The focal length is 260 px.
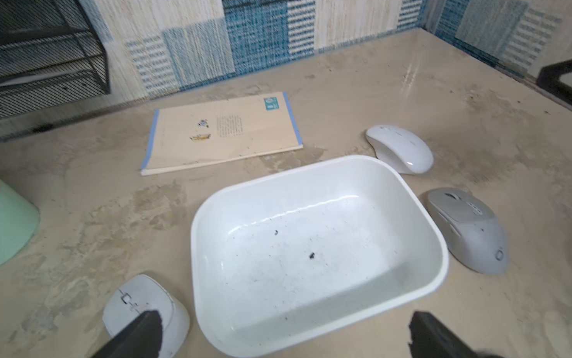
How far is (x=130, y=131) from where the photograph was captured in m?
0.475

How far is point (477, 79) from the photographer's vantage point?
534mm

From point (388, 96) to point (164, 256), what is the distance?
0.467 meters

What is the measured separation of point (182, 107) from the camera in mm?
504

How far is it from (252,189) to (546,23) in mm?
692

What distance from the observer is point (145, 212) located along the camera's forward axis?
14.56 inches

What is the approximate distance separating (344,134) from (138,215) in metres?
0.340

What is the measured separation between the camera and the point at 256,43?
22.92 inches

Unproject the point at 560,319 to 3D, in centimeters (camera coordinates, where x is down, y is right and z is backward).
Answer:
(13.7, 28.7, -26.8)

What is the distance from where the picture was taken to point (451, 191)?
0.347 metres

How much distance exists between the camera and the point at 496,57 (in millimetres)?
626

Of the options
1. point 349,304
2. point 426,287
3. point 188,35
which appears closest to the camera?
point 426,287

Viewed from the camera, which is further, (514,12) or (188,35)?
(514,12)

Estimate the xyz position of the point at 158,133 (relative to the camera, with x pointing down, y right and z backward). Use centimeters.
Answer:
(-7.5, -22.5, -46.0)

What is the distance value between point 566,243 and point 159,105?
0.669m

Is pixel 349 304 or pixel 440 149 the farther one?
pixel 440 149

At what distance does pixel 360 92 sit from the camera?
0.520 m

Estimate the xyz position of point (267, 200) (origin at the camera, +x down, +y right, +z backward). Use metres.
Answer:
(0.025, -0.023, -0.325)

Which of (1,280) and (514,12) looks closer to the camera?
(1,280)

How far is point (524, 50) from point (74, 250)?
2.991 feet

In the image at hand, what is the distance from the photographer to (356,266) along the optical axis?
1.009ft

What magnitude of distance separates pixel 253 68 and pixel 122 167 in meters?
0.352

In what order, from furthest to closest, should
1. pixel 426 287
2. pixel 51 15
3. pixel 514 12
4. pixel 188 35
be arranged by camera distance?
pixel 514 12 > pixel 188 35 > pixel 51 15 > pixel 426 287
